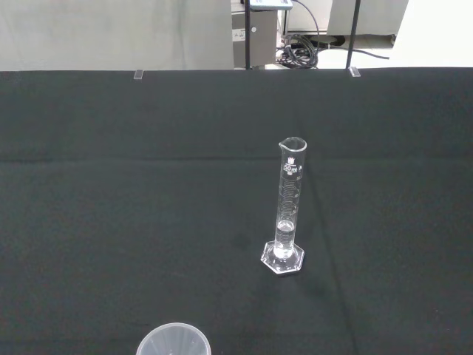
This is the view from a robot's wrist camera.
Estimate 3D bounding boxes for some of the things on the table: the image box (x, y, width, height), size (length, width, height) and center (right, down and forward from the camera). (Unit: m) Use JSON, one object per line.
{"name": "glass graduated cylinder", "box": [274, 154, 29, 104], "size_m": [0.026, 0.010, 0.183], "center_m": [0.064, 0.052, 0.571]}

